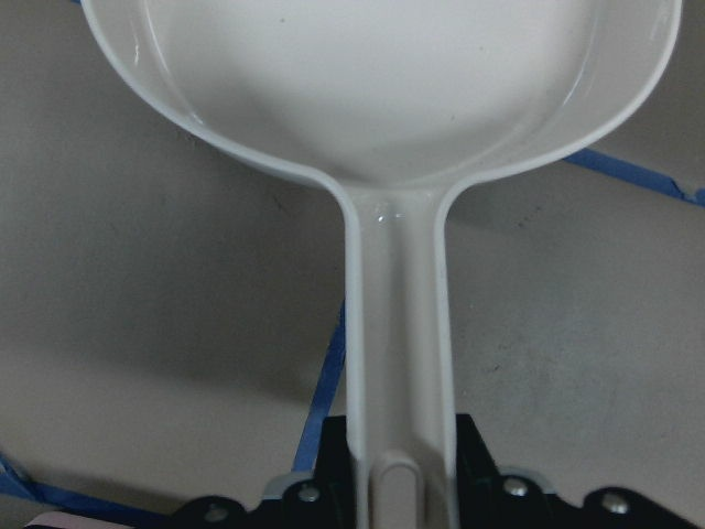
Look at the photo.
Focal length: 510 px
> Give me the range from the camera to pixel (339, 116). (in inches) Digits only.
8.3
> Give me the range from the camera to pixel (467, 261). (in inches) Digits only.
10.3
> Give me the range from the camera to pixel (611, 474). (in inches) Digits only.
10.7
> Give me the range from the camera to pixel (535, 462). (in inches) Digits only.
10.6
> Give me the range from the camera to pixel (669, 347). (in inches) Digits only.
10.7
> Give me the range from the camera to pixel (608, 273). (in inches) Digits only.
10.5
